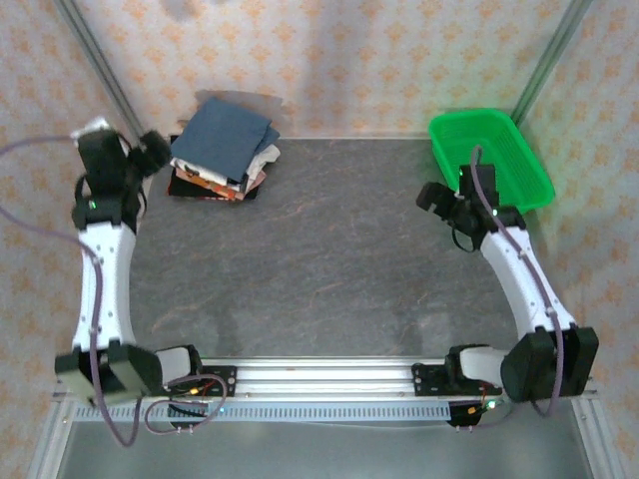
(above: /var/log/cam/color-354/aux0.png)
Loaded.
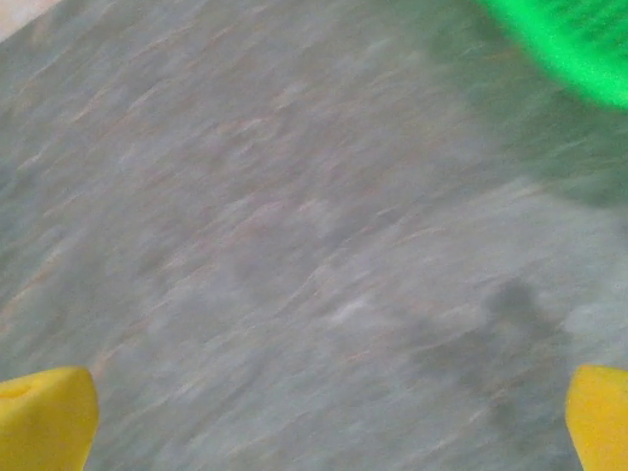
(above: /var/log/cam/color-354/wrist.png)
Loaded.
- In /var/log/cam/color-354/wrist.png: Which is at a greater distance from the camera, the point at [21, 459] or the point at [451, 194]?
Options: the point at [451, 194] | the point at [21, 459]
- the point at [451, 194]
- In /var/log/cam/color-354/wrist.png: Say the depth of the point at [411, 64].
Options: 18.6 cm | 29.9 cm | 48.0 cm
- 29.9 cm
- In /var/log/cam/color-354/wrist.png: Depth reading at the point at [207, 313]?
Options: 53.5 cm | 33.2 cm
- 33.2 cm
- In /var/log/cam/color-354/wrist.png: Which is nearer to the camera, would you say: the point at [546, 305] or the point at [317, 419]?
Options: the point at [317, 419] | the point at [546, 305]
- the point at [546, 305]
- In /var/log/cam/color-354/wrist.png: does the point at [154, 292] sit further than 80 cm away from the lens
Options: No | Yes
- No
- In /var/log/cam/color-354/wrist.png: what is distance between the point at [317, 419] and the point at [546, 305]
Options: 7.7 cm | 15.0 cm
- 15.0 cm
